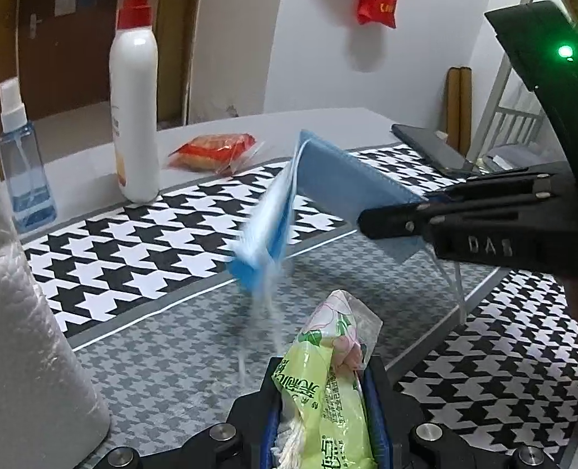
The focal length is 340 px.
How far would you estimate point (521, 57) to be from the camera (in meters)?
0.086

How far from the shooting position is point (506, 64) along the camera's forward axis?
1.047m

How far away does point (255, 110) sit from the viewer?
141.5 centimetres

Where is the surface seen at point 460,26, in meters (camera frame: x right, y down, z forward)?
(1.030, -1.379, 1.699)

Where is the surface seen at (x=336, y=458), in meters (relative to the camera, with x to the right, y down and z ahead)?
(0.011, 0.057, 0.074)

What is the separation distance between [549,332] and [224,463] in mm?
268

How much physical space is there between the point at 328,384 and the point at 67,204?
291 millimetres

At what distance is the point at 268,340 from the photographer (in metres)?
0.184

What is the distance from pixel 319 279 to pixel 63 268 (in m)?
0.185

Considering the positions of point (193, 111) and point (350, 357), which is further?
point (193, 111)

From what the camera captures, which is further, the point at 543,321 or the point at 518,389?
the point at 543,321

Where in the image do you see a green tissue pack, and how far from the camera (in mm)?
(321, 448), 76 mm

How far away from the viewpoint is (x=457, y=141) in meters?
2.142

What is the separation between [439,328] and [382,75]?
68.11 inches

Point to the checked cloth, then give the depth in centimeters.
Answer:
(489,369), 17.8 centimeters

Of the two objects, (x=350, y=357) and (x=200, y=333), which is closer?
(x=350, y=357)

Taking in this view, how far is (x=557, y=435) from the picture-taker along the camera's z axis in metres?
0.136

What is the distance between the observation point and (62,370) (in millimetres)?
91

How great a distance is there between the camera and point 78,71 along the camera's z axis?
272.5 centimetres
